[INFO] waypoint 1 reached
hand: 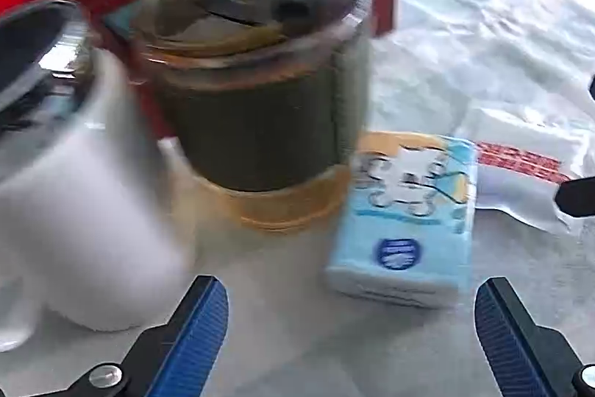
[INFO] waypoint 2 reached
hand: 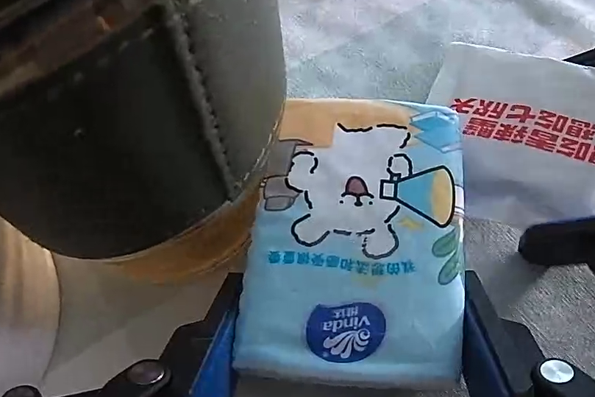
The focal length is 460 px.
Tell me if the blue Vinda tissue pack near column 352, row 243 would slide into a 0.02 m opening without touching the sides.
no

